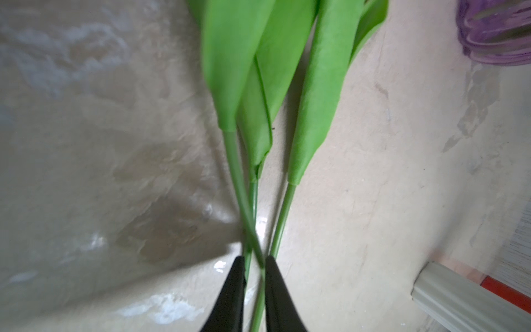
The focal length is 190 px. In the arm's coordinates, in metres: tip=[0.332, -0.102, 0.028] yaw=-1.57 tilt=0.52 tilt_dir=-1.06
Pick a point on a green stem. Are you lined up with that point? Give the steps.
Green stem: pixel (233, 160)
Spot straight below the gripper: (257, 266)
Gap right in the picture ≈ -0.011 m
Gap up in the picture ≈ 0.053 m
Picture right, in the arm's axes = (cos(yaw), sin(yaw)) = (cos(-1.57), sin(-1.57)) = (0.001, -1.000)
Picture up, in the arm's axes = (-sin(yaw), cos(yaw)) = (1.000, 0.001)
Move = gap right × picture right + gap up × picture up = -0.011 × (0.001, -1.000) + 0.053 × (1.000, 0.001) = (0.053, 0.011) m
Goal = tip + move = (0.332, -0.102) + (0.053, 0.011) = (0.385, -0.091) m
Length of the move = √(0.053² + 0.011²) = 0.054 m
Lined up (within 0.02 m)? 0.054 ≥ 0.02, so no
